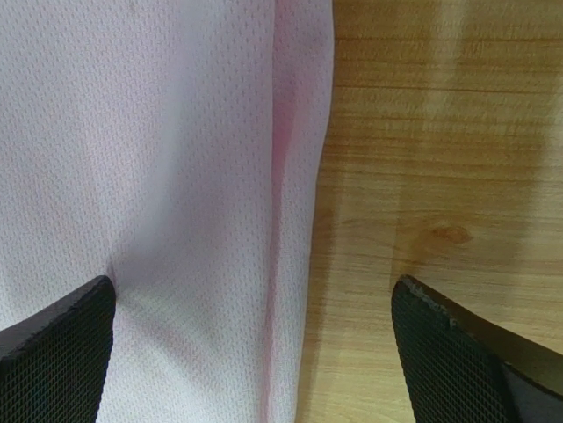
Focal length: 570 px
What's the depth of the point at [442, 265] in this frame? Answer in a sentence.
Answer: Along the camera's viewing axis, the point at [442, 265] is 14.6 cm out.
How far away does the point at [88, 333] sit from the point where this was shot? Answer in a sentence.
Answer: Relative to the camera, the point at [88, 333] sits at a depth of 12.4 cm.
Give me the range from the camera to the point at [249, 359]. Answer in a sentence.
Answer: Along the camera's viewing axis, the point at [249, 359] is 15.2 cm out.
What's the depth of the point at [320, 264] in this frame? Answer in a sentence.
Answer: In camera coordinates, the point at [320, 264] has a depth of 15.3 cm.
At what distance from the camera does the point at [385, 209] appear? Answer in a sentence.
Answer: From the look of it, the point at [385, 209] is 14.2 cm from the camera.
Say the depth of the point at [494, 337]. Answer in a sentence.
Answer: The image puts the point at [494, 337] at a depth of 10.2 cm.
